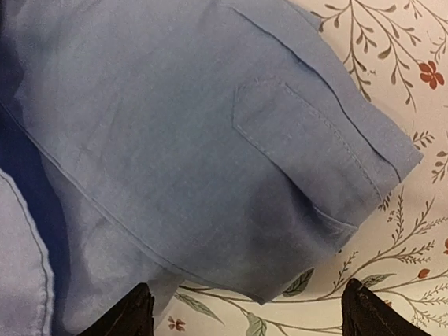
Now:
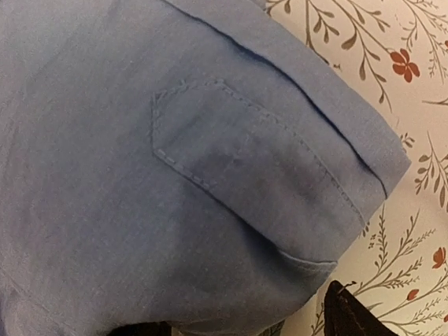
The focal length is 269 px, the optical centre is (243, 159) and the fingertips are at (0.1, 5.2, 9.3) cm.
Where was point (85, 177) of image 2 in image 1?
[179, 138]
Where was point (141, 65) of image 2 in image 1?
[226, 63]
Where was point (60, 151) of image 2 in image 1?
[159, 119]
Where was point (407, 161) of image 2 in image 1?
[418, 156]
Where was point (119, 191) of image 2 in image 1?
[206, 150]
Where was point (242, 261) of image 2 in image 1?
[287, 208]
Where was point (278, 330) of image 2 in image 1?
[306, 280]
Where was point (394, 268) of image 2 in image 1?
[409, 244]
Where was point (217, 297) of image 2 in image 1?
[265, 229]
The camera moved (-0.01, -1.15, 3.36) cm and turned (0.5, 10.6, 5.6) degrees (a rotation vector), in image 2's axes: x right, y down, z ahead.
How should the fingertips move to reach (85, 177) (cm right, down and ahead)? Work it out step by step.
Same point in image 1: (179, 138)
Lens distortion: too large to triangulate
Depth: about 8.4 cm
Right of the camera: about -5.7 cm
Down from the camera: about 0.6 cm
From the fingertips = (right, down, depth) - fingertips = (-5.7, 0.6, 8.4) - (0.1, 5.2, 9.3) = (-5.8, -4.6, -0.9) cm
Between the fingers? no
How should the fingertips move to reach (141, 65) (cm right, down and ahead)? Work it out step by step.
Same point in image 1: (226, 63)
Lens distortion: too large to triangulate
Depth: about 9.0 cm
Right of the camera: about -3.8 cm
Down from the camera: about -3.5 cm
From the fingertips = (right, down, depth) - fingertips = (-3.8, -3.5, 9.0) - (0.1, 5.2, 9.3) = (-3.9, -8.7, -0.3) cm
Between the fingers? no
